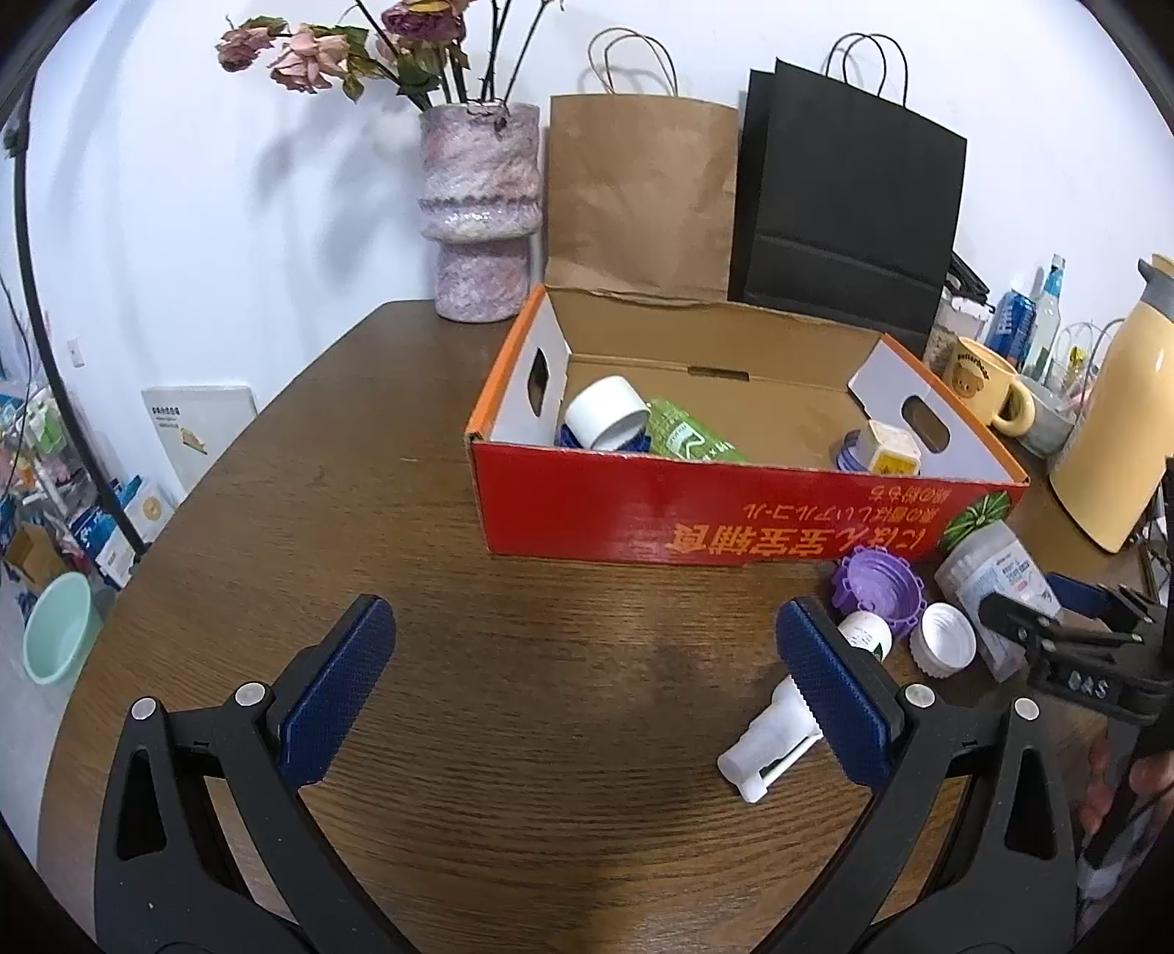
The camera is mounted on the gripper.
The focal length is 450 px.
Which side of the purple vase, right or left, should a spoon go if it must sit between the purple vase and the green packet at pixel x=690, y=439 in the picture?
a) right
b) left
a) right
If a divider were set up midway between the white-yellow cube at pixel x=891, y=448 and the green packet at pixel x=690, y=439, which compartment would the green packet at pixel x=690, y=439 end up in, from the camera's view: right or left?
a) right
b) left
b) left
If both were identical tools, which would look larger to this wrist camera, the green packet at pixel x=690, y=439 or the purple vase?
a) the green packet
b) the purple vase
a) the green packet
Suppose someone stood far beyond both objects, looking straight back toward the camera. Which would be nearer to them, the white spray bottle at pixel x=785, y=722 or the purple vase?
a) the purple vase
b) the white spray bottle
a) the purple vase
